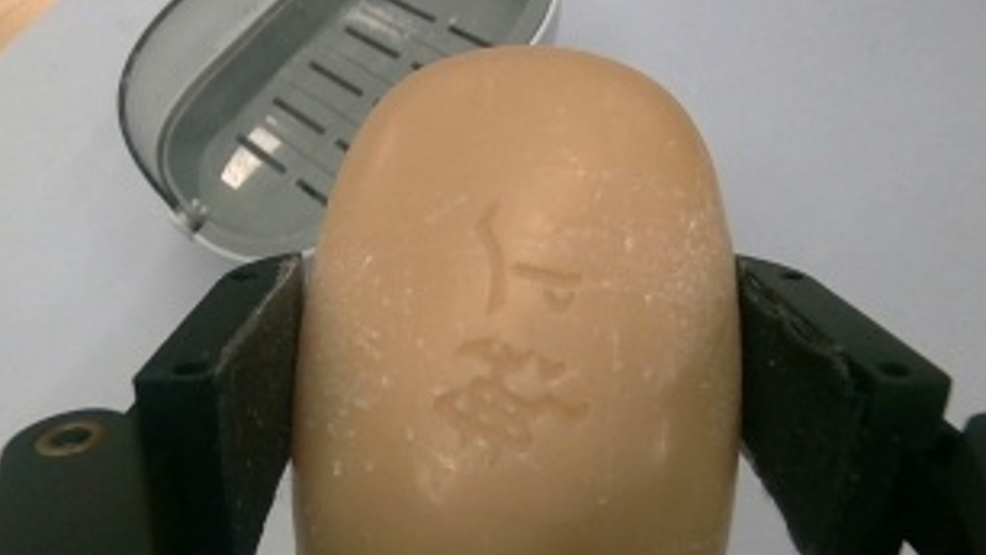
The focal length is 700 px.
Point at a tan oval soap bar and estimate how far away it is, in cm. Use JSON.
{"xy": [518, 380], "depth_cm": 7.3}
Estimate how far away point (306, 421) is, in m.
0.08
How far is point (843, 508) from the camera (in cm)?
7.3
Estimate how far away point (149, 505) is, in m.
0.06
